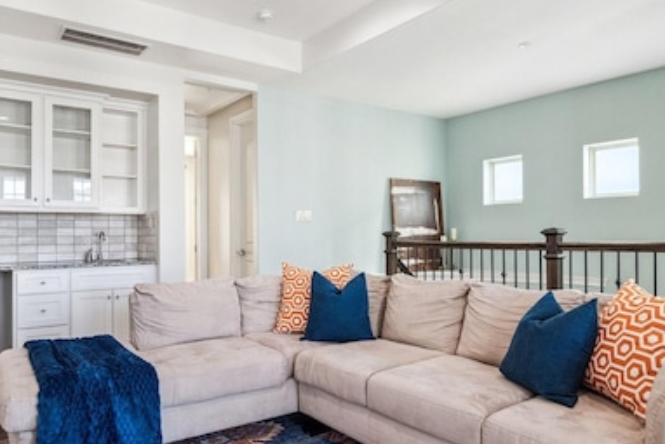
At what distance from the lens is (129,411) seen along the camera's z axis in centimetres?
243

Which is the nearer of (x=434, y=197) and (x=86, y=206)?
(x=86, y=206)

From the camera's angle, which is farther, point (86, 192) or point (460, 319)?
point (86, 192)

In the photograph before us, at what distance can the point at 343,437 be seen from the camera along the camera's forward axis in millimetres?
2894

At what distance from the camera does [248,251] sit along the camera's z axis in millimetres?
6020

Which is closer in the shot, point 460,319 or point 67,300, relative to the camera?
point 460,319

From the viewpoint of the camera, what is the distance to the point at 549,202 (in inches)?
236

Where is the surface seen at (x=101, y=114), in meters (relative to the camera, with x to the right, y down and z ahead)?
(-2.09, -0.98, 5.07)

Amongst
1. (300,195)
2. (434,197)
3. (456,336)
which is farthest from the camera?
(434,197)

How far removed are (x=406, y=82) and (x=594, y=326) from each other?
3.90m

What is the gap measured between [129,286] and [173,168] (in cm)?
113

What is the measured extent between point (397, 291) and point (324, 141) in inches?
119

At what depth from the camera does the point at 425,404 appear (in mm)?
2157

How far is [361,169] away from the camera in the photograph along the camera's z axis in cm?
633

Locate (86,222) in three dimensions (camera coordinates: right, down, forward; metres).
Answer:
(-2.34, 0.00, 5.28)

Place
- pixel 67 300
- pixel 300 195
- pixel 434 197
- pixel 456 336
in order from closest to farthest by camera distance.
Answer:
1. pixel 456 336
2. pixel 67 300
3. pixel 300 195
4. pixel 434 197

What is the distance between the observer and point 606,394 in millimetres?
1989

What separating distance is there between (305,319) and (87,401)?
144cm

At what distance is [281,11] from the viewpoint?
14.5ft

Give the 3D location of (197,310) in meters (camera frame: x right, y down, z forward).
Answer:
(-0.82, 0.55, 3.35)

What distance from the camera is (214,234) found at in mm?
6687

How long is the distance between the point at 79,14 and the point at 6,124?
4.37ft

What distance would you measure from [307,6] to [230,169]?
242 cm
